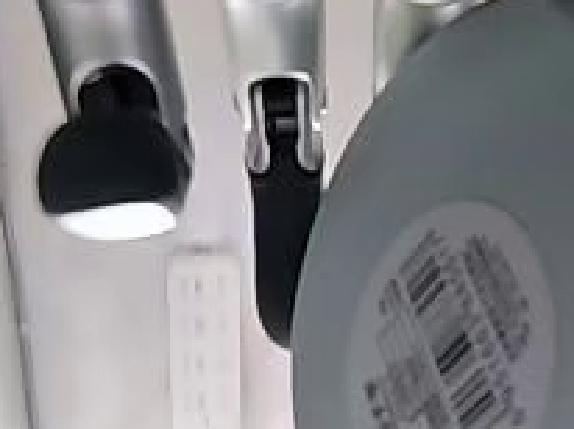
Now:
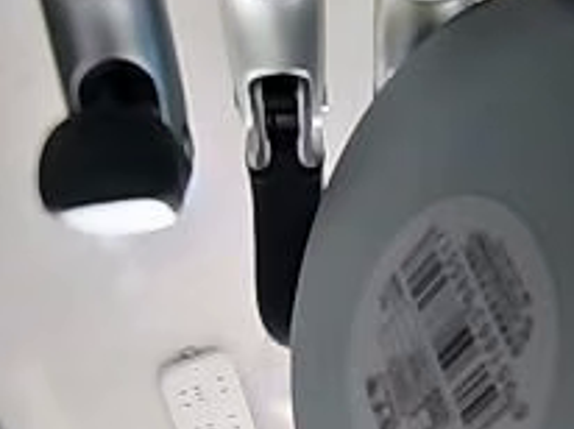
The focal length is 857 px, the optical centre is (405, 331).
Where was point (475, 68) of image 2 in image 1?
on the gripper
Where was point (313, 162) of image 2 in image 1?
on the gripper
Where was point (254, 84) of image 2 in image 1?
on the gripper
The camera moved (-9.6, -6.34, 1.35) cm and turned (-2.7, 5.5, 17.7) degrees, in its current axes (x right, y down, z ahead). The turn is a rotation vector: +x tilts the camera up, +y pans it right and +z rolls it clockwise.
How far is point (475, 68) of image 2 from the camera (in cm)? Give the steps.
In image 1: it moves with the camera, so can't triangulate
Depth: about 10.6 cm
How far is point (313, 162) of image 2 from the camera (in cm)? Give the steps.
In image 1: it moves with the camera, so can't triangulate
Depth: about 15.4 cm
